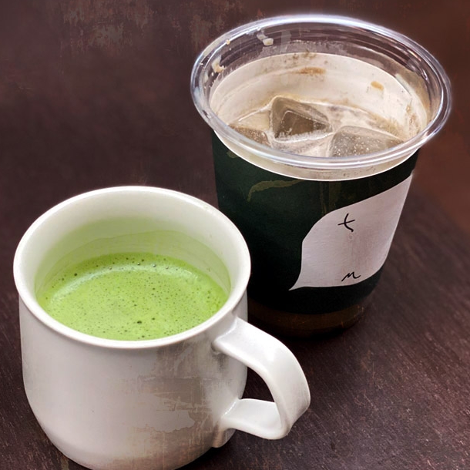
[request] is the camera less than 0.3 m away from the brown drink in cup near (317, 156)
Return a boolean.
[reply] False
[request] How far is it from the matcha latte near (132, 296) over to the white ceramic mug near (149, 374)?
[reply] 0.058 m.
[request] Report the depth value at the mug rim.
[reply] 0.458 m.
[request] What is the direct line distance between the brown drink in cup near (317, 156) and the mug rim near (149, 343)?
[reply] 0.108 m.
